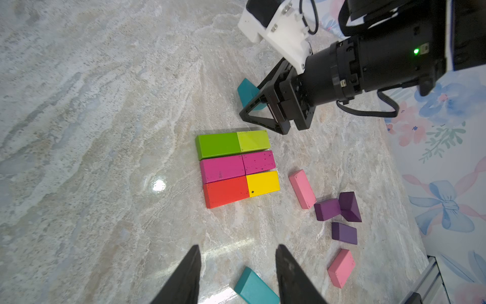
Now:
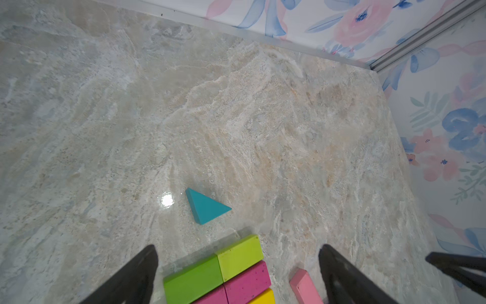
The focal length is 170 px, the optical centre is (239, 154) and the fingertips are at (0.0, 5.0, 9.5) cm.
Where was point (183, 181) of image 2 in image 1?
[210, 78]
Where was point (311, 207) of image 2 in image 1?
[306, 132]
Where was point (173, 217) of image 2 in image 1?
[202, 100]
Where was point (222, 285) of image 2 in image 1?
[240, 153]
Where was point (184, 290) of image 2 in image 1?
[213, 145]
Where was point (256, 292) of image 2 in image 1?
[264, 167]
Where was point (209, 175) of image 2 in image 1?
[229, 81]
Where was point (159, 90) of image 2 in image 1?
[192, 8]
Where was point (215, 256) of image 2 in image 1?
[235, 131]
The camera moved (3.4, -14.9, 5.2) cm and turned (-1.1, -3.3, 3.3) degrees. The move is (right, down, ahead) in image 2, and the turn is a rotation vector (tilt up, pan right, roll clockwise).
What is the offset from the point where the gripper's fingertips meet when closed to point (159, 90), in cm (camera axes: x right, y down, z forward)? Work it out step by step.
Same point in image 1: (192, 8)
Lens distortion: small, but non-square pixels can throw off triangulation
Depth ≈ 23.2 cm
Right of the camera ≈ -10.9 cm
Down from the camera ≈ -8.1 cm
From the fingertips = (right, down, depth) - fingertips = (-10.9, -8.1, 23.2) - (0.0, 5.0, 9.5) = (-10.9, -13.1, 13.7) cm
Between the fingers? no
